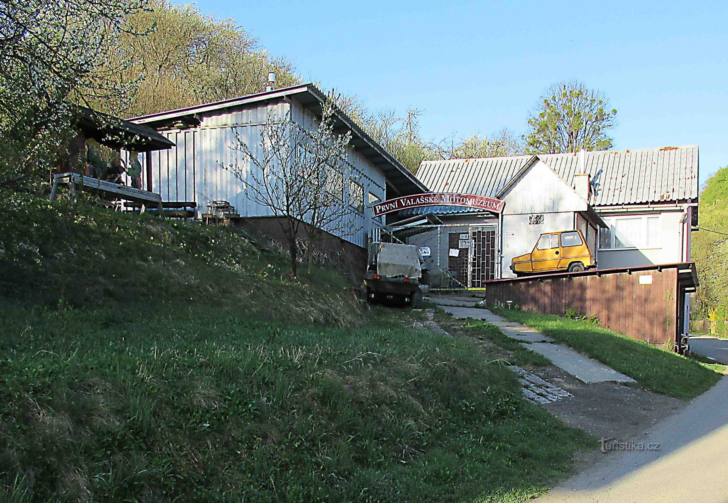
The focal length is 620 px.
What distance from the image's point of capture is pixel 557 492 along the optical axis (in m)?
6.49

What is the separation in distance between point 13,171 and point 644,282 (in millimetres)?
17647

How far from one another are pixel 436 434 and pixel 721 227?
54321 mm

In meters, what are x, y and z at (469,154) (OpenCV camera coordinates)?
(8.85, -8.11, 52.38)

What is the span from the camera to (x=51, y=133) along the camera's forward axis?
360 inches

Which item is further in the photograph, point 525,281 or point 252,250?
point 525,281

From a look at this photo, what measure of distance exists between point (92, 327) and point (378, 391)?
13.0 ft

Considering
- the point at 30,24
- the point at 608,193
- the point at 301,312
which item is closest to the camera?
the point at 30,24

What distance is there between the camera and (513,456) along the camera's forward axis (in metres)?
7.46

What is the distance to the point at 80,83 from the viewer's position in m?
9.48

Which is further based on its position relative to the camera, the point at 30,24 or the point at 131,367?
the point at 30,24

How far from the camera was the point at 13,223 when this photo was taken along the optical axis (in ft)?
35.2

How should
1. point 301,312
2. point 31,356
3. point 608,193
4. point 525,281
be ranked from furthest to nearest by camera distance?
point 608,193 > point 525,281 > point 301,312 > point 31,356

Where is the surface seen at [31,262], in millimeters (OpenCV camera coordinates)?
(-5350, 169, 10047)

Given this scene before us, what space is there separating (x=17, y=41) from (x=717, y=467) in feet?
35.0

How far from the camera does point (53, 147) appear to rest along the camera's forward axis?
913 centimetres

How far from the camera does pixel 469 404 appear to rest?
350 inches

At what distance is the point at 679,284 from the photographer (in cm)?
2009

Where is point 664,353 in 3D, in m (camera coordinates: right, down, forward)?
(8.26, 2.80, 17.17)

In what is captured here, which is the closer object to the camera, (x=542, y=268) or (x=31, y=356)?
(x=31, y=356)

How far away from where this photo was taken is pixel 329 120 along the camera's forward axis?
19.1m

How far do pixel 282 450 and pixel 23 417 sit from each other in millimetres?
2309

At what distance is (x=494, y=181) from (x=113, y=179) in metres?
23.6
